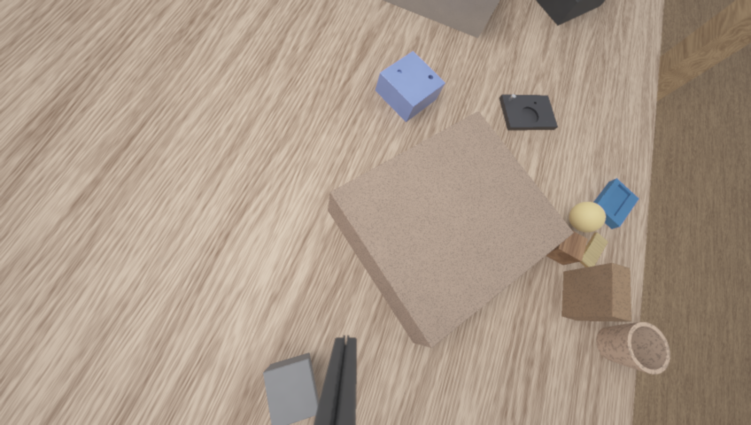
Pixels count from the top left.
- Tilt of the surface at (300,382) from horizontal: 0 degrees
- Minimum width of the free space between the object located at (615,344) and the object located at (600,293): 24 millimeters
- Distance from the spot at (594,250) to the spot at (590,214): 59 millimeters
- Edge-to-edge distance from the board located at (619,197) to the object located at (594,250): 26 millimeters
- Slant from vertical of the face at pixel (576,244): 90 degrees
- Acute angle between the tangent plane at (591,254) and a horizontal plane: 1 degree
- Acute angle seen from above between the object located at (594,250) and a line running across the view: 48 degrees
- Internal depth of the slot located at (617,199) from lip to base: 5 millimeters
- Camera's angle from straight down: 20 degrees
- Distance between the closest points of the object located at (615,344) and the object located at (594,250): 73 millimeters
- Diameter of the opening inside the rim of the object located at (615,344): 47 millimeters
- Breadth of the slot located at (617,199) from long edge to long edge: 22 millimeters
